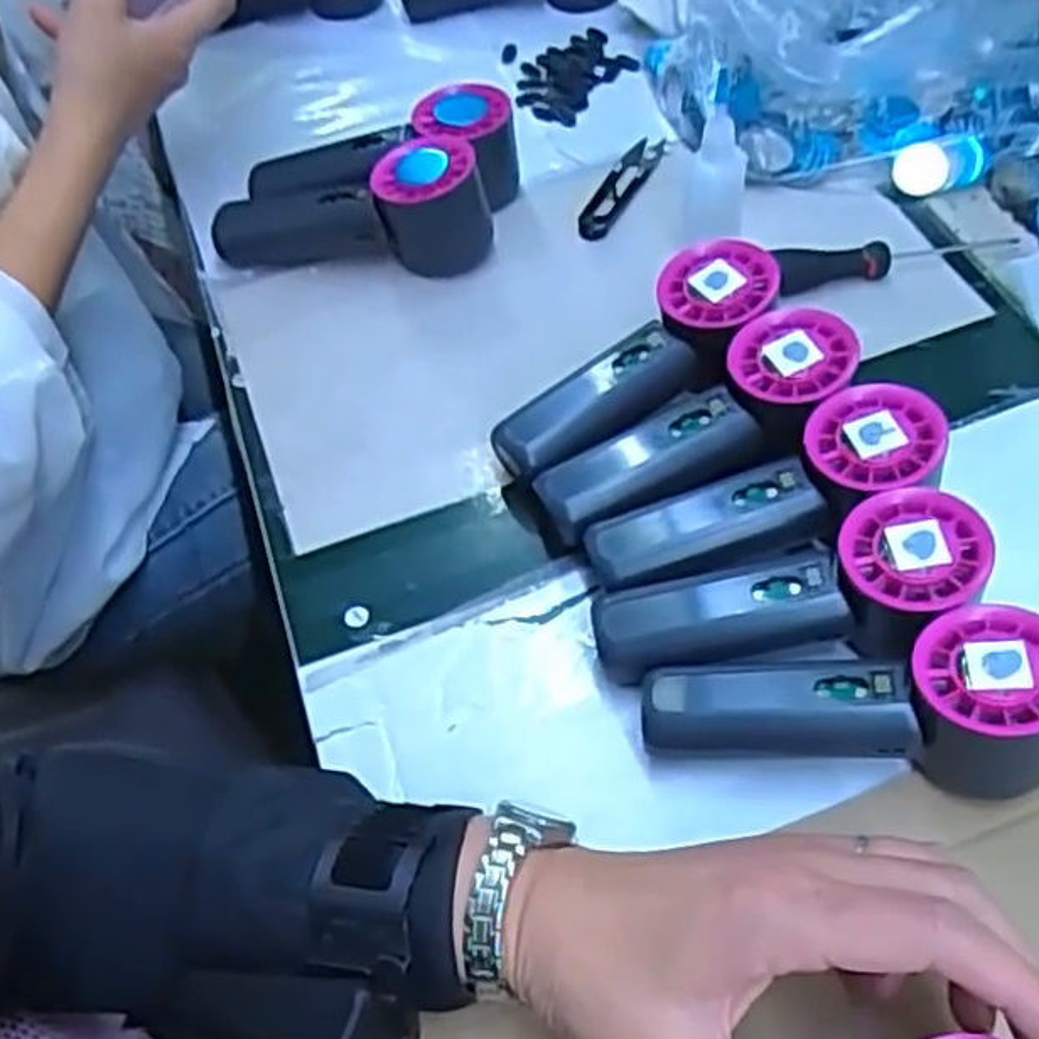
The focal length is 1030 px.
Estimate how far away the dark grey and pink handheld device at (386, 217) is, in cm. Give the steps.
Edge pixels: (214, 218), (492, 217)
Actual span: about 15.6 cm
Span in pixels = sqrt((492 - 214)^2 + (218 - 217)^2) = 278 px
Depth = focal length * actual span / span in pixels = 1030 * 15.6 / 278 = 57.8 cm
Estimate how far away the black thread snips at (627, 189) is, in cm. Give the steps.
Edge pixels: (662, 137), (585, 241)
Actual span: about 7.7 cm
Span in pixels = sqrt((662 - 585)^2 + (241 - 137)^2) = 129 px
Depth = focal length * actual span / span in pixels = 1030 * 7.7 / 129 = 61.5 cm
